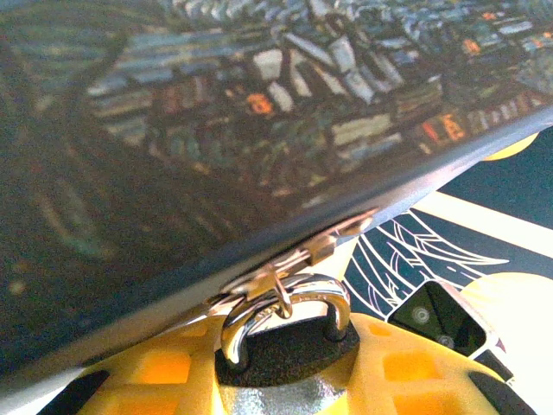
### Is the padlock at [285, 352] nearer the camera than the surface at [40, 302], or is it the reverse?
the surface at [40, 302]

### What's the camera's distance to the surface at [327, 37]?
6.5 centimetres

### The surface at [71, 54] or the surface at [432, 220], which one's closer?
the surface at [71, 54]

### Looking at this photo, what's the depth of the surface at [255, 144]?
5.5 centimetres

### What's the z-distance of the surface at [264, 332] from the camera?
7.2 centimetres

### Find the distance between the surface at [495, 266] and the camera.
58.4 centimetres

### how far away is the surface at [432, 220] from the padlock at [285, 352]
61.8 centimetres

